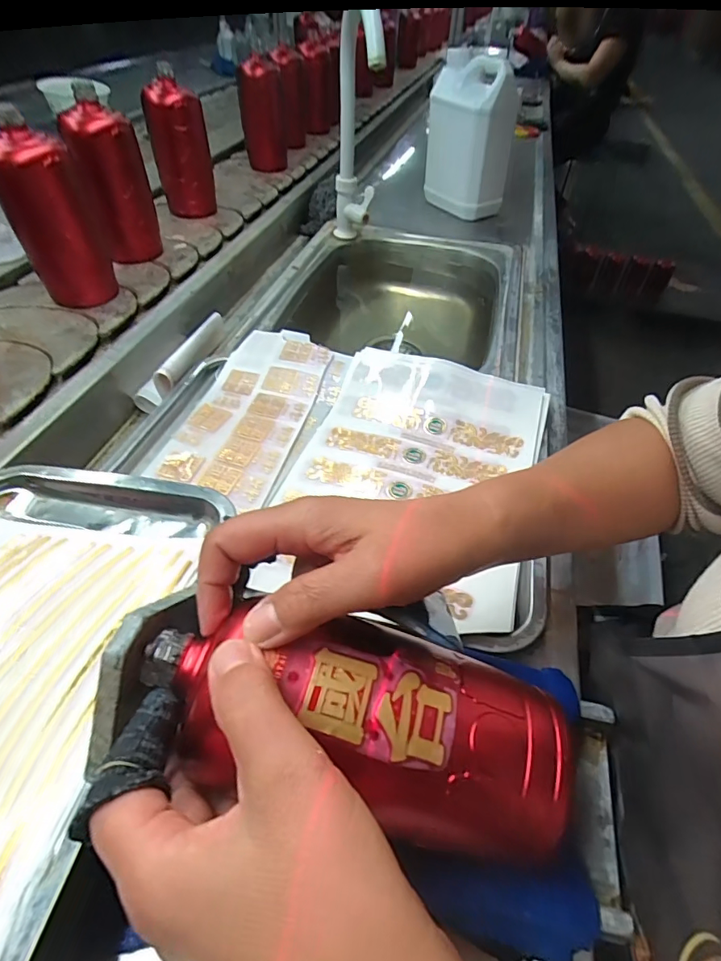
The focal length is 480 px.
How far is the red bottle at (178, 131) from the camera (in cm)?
72.9
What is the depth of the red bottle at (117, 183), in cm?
61.2
